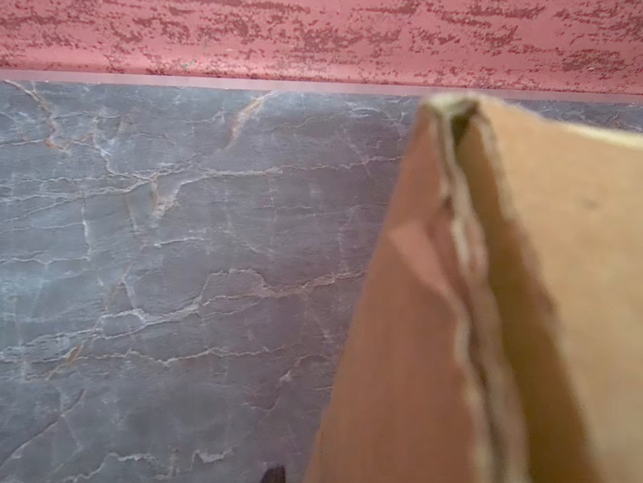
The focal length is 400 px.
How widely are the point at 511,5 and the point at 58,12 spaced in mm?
288

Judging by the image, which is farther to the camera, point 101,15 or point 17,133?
point 101,15

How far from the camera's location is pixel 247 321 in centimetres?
19.5

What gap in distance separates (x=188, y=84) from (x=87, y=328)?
0.16 m

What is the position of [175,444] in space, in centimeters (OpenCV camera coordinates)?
(-6.1, 8.0, 16.6)

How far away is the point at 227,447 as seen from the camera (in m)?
0.17

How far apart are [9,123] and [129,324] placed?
0.472ft

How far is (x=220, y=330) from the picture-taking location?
7.53 inches

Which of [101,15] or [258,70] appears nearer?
[101,15]

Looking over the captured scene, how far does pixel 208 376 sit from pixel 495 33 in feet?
0.91

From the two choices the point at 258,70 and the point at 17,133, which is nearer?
the point at 17,133

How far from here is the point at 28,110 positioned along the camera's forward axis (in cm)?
24.1

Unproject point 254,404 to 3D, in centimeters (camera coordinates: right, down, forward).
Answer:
(-3.0, 6.8, 17.7)

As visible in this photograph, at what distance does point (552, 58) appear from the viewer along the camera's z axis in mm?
307

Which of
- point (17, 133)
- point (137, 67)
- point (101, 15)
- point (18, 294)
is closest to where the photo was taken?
point (18, 294)

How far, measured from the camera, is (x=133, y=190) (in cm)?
22.3

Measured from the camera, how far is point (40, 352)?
0.18m

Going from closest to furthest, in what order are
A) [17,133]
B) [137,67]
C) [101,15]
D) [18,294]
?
1. [18,294]
2. [17,133]
3. [101,15]
4. [137,67]

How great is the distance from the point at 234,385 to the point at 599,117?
301 mm

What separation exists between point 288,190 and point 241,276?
0.06 m

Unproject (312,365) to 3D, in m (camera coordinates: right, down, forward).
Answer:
(-0.004, 0.055, 0.188)

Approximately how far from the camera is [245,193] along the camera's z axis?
9.08 inches

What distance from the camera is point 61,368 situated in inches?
6.88
